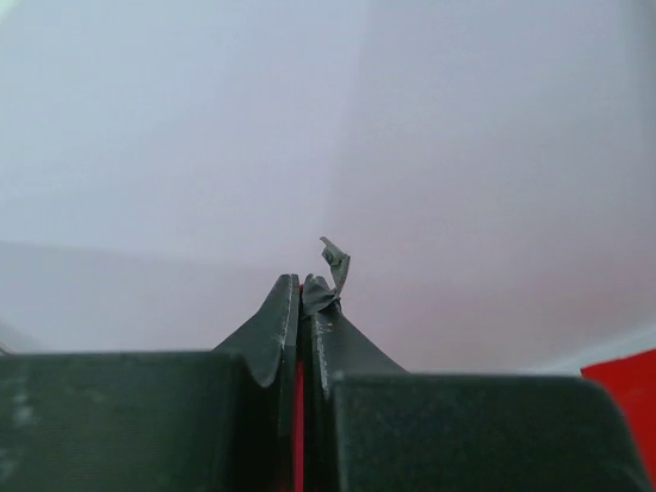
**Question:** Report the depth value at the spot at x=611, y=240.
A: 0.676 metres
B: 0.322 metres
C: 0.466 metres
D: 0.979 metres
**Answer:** A

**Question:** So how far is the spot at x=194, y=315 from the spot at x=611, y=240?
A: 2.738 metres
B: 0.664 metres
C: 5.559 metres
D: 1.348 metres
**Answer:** B

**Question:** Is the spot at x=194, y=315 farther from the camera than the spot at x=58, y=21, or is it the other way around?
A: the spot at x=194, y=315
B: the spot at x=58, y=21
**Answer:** A

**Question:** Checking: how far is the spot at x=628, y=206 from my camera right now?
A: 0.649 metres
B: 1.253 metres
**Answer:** A

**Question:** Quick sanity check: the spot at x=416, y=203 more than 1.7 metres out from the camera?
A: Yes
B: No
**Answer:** B

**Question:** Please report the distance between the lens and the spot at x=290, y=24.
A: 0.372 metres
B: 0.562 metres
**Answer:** B

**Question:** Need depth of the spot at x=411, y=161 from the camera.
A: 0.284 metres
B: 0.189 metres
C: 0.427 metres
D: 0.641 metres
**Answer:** D

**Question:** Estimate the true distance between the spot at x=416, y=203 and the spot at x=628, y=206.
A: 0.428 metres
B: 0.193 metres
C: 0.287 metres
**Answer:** C

